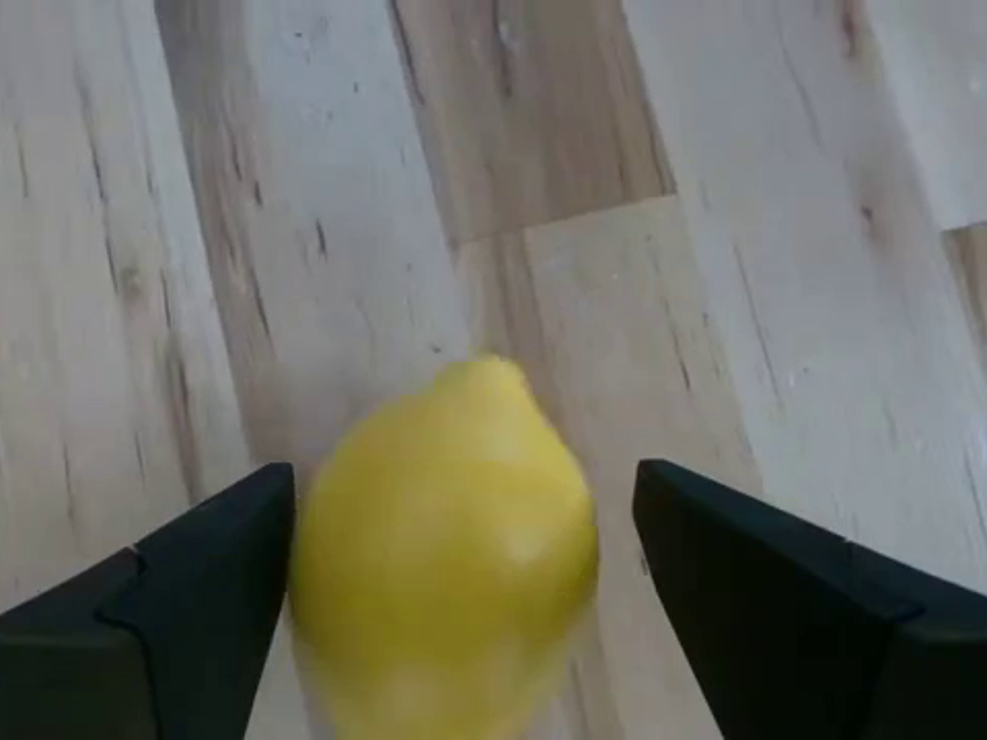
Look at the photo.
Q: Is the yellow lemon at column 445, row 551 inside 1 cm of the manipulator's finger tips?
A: No.
